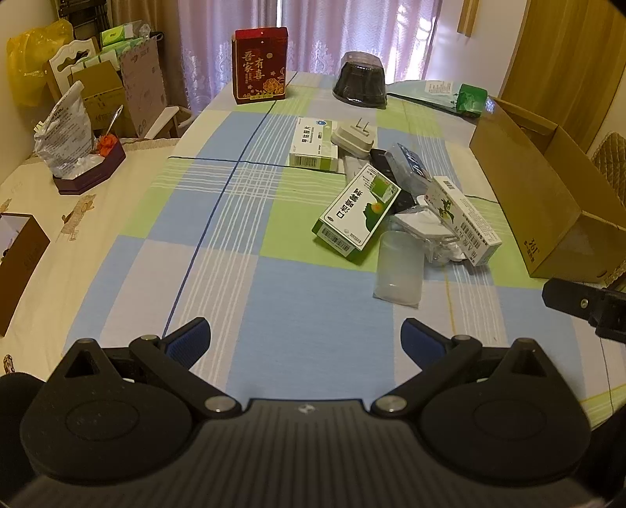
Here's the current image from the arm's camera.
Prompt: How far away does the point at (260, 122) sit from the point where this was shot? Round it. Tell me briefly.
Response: In this image, the depth of the point at (260, 122) is roughly 50 centimeters.

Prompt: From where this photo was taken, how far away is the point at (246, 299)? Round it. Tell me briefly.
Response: Looking through the camera, the point at (246, 299) is about 28 centimeters away.

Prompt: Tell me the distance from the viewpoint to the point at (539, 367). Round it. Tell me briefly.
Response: Seen from the camera, the point at (539, 367) lies at a depth of 6 centimeters.

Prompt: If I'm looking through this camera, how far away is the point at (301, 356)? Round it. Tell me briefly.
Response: Measured from the camera, the point at (301, 356) is 25 centimeters away.

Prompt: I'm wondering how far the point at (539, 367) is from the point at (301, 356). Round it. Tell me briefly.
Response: The Euclidean distance from the point at (301, 356) to the point at (539, 367) measures 21 centimeters.

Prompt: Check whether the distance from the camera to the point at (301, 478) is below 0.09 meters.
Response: yes

